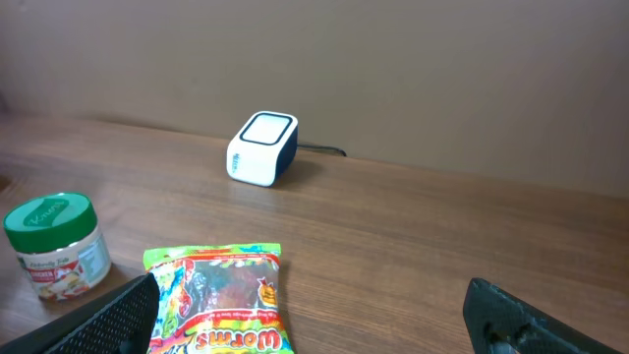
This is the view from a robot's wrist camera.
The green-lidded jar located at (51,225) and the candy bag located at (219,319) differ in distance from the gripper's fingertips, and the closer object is the candy bag.
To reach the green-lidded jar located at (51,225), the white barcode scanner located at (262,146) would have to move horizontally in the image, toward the left.
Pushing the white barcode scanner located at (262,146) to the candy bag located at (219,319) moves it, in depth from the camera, closer
